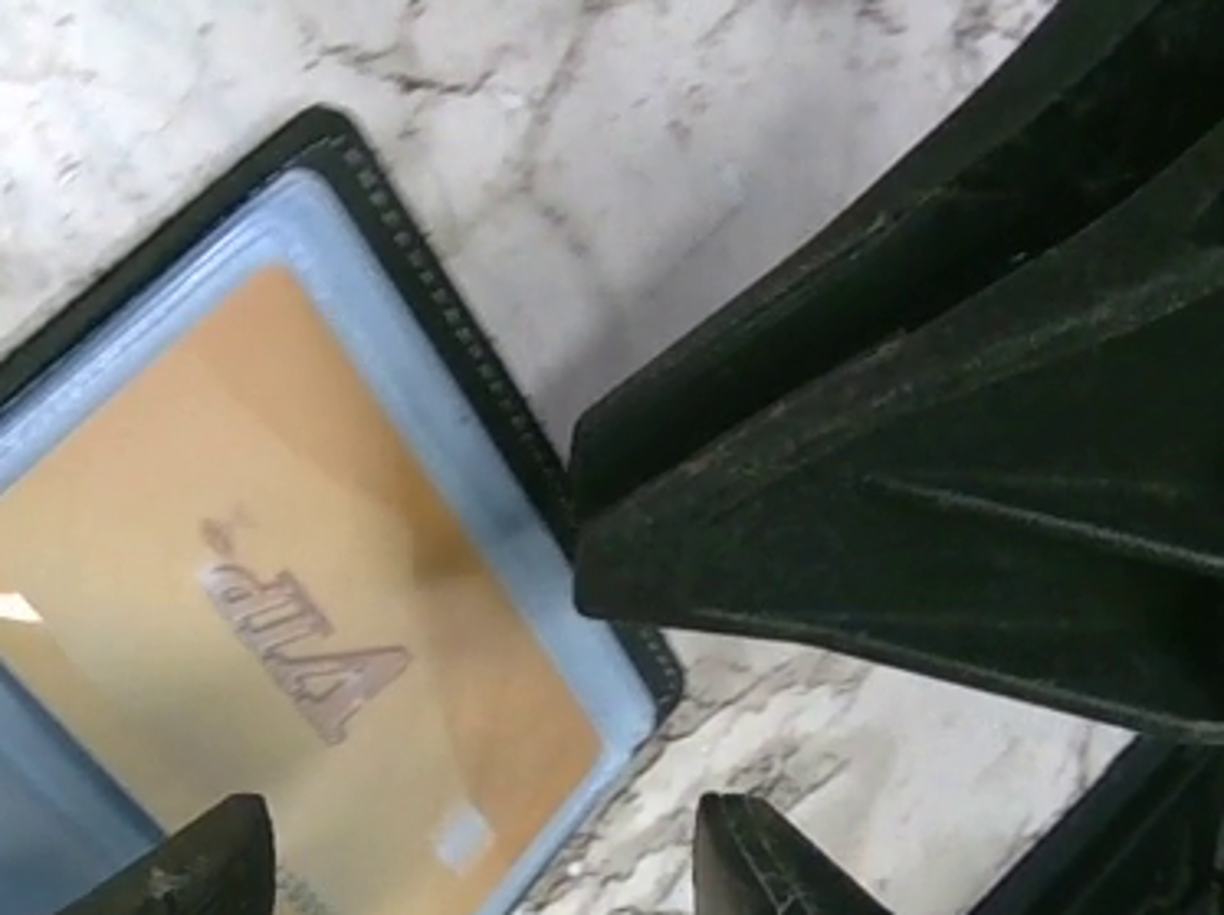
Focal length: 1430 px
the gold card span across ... 5.4cm
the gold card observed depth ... 16.5cm
